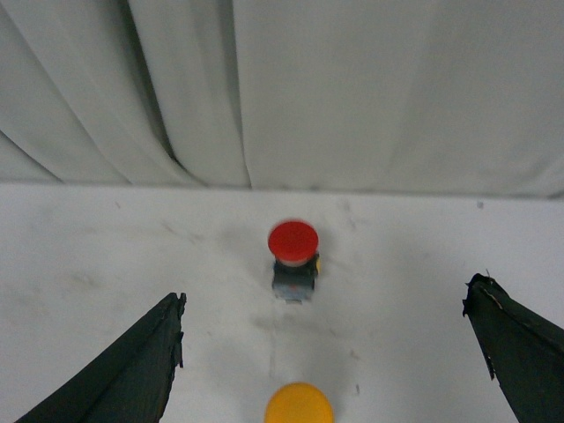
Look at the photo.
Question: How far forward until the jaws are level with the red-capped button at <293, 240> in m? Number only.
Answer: 0.144

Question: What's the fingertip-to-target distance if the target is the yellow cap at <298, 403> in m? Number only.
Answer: 0.126

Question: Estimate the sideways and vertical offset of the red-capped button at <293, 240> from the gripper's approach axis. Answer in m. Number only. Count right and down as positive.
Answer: (-0.001, 0.079)

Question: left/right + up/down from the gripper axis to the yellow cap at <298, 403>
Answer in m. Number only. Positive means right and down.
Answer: (0.001, 0.119)

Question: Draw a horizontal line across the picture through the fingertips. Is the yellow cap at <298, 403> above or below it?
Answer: below

